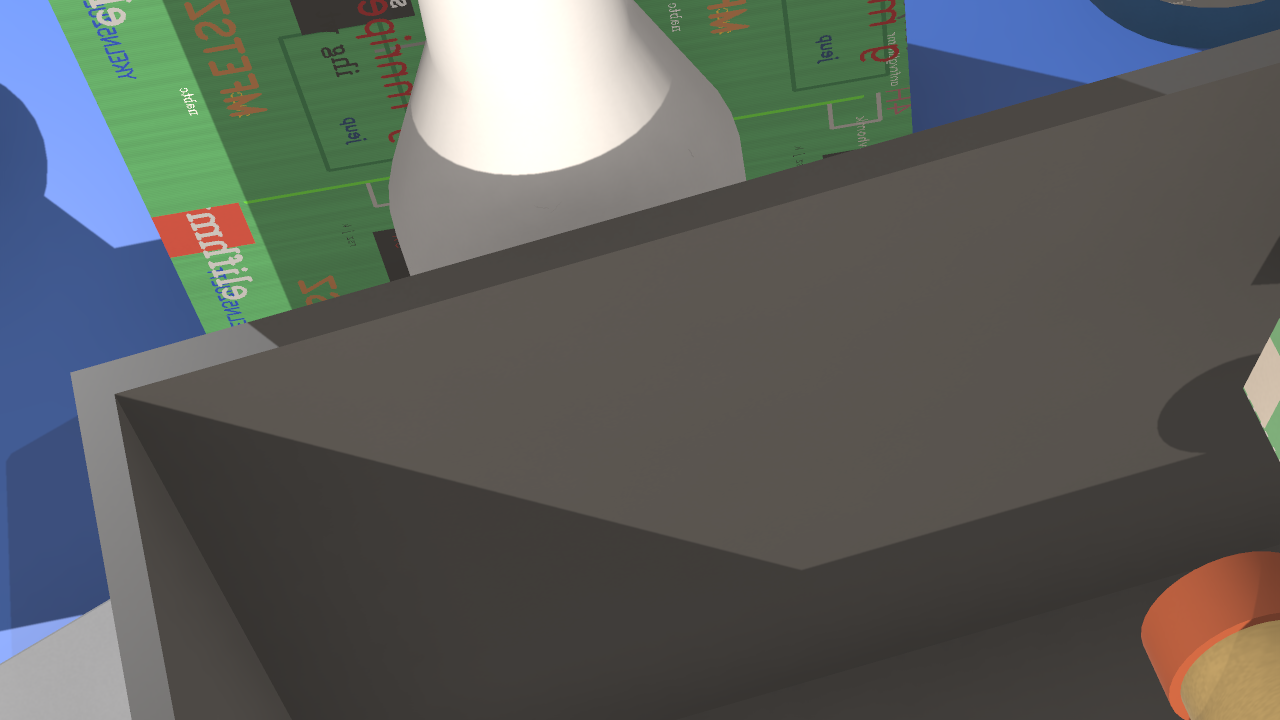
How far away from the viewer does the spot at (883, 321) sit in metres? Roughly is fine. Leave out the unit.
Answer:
0.46
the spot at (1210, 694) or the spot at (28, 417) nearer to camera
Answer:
spot at (1210, 694)
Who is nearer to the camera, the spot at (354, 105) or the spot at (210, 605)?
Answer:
spot at (210, 605)
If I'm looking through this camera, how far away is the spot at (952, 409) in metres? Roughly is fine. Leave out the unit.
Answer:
0.49
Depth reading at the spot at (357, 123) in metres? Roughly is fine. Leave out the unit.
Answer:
0.56
